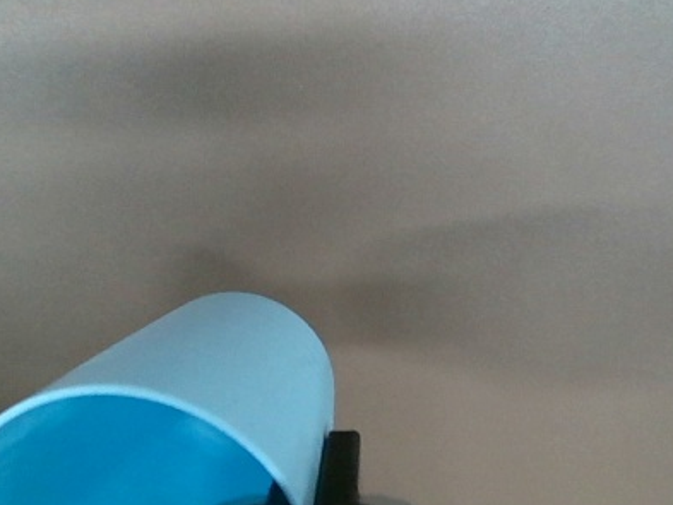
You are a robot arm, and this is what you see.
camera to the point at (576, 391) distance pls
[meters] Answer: 0.272 meters.
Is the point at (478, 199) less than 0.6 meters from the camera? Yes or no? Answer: Yes.
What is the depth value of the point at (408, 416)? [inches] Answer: 11.3 inches.
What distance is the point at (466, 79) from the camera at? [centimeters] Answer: 23.1 centimeters.
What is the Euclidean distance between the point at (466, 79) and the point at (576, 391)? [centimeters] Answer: 13.6 centimeters.
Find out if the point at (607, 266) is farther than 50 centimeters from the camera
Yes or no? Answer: No.
